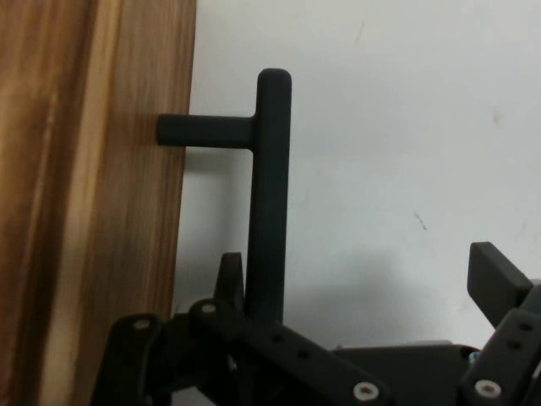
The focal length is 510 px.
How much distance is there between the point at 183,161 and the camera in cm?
26.7

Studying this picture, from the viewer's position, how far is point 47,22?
0.152 metres

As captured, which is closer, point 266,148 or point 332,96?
point 266,148

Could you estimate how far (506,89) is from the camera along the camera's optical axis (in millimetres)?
273

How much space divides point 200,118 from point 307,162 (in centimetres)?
7.8

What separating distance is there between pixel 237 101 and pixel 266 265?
0.123m

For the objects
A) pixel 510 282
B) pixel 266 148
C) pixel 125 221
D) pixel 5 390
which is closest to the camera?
pixel 5 390

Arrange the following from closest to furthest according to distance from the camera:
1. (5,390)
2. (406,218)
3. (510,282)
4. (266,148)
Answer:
(5,390) < (510,282) < (266,148) < (406,218)

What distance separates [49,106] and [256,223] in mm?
83

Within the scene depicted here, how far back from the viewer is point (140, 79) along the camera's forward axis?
192 mm

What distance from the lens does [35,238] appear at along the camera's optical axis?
0.137 m

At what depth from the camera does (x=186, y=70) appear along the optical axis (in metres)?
0.268

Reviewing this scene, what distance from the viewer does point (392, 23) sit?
0.287 m

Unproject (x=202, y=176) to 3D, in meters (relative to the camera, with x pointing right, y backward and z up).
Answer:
(-0.037, -0.274, 0.014)

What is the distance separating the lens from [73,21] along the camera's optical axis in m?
0.155

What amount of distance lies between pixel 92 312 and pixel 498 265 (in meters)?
0.125

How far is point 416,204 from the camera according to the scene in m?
0.261

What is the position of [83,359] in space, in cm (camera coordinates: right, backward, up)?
(-5.3, -14.7, -4.5)

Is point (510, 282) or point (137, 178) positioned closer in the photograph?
point (510, 282)

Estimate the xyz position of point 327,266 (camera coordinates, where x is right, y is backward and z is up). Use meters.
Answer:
(0.028, -0.257, -0.032)

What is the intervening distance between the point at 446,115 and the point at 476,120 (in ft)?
0.050

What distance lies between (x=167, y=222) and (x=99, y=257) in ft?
0.271

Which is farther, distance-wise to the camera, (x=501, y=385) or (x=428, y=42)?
(x=428, y=42)
